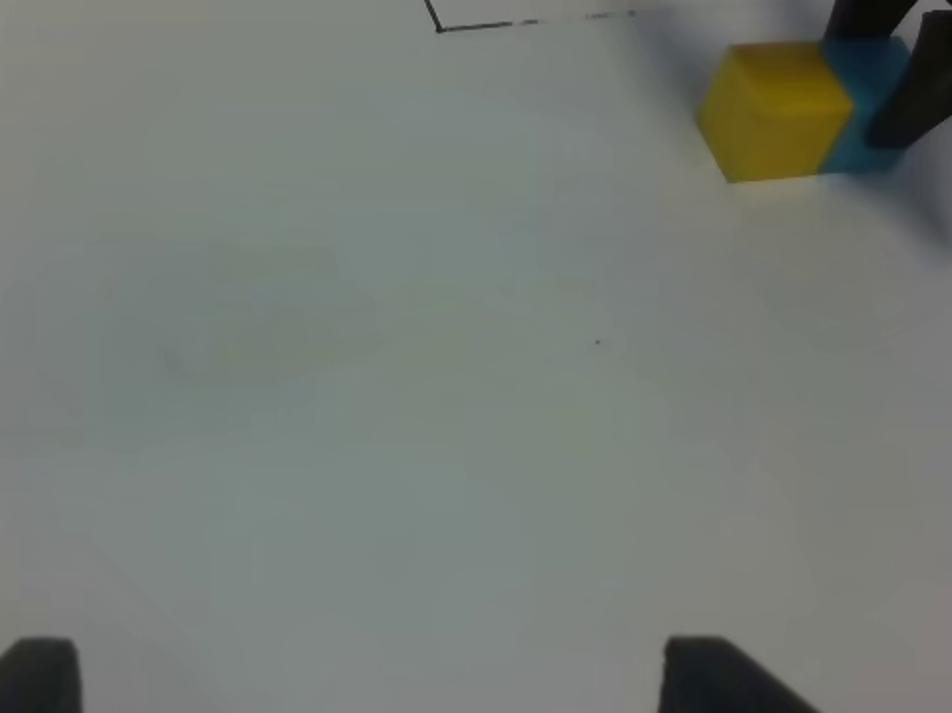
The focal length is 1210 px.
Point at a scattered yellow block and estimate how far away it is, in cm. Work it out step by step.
Pixel: (775, 108)
Edges: (699, 115), (852, 106)
Apparent span = sqrt((852 - 699)^2 + (115 - 106)^2) = 153 px
Actual span: about 5.8 cm
Depth = focal length * actual span / apparent span = 1210 * 5.8 / 153 = 45.9 cm
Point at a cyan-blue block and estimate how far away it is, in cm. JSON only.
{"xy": [875, 88], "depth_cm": 46.9}
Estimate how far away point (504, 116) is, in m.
0.496
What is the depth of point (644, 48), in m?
0.527
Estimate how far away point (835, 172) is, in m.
0.492
